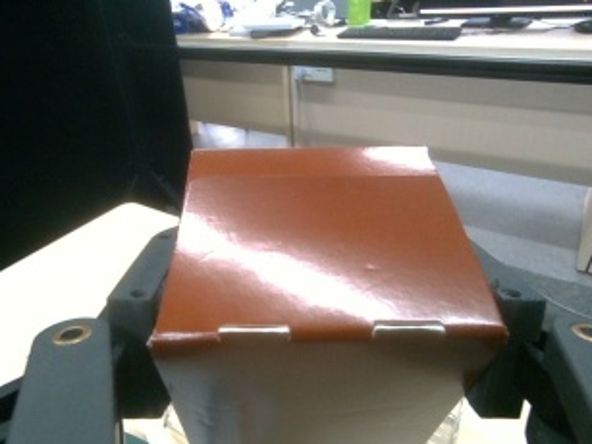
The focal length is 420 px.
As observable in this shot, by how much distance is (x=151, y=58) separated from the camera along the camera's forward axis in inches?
54.91

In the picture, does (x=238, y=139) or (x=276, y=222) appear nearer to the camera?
(x=276, y=222)

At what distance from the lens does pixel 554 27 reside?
60.02 inches

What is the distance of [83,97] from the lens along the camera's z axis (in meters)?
1.445

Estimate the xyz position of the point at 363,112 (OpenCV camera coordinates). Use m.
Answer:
(0.259, -0.423, 1.653)

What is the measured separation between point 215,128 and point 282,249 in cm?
308.6

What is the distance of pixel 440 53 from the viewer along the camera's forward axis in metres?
1.004

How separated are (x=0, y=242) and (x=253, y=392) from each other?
1.582m

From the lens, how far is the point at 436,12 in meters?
1.720

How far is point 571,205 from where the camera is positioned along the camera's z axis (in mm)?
1943

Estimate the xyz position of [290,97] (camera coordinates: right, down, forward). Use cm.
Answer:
(-2.7, -51.9, 175.7)

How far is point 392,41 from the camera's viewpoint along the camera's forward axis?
149.6 cm

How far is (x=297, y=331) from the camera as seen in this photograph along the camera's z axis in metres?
0.061

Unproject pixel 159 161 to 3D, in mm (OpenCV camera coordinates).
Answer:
(-547, -242, 1641)

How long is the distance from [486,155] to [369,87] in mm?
484

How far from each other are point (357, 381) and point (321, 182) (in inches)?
1.50

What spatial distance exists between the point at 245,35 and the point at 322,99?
1.440ft

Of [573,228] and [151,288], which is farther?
[573,228]

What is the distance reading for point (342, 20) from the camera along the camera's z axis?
1.919m

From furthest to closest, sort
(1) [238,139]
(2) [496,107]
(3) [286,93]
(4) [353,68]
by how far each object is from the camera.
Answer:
(1) [238,139] > (3) [286,93] > (2) [496,107] > (4) [353,68]

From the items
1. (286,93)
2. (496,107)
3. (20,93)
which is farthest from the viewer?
(286,93)

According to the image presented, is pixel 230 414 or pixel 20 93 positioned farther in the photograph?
pixel 20 93
